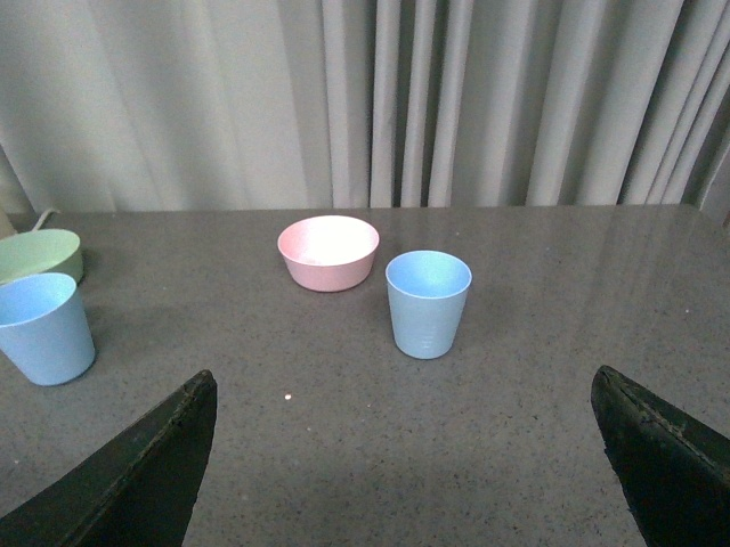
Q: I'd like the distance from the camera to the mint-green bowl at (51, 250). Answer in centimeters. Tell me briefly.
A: The camera sees the mint-green bowl at (51, 250) at a depth of 57.2 cm.
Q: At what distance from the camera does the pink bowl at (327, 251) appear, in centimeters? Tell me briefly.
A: Seen from the camera, the pink bowl at (327, 251) lies at a depth of 59.4 cm.
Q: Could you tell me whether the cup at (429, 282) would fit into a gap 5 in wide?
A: Yes
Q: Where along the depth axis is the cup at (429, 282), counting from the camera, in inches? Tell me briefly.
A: The camera is separated from the cup at (429, 282) by 17.6 in.
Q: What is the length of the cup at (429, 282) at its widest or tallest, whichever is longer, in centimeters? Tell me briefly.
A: The span of the cup at (429, 282) along its longest direction is 10.2 cm.
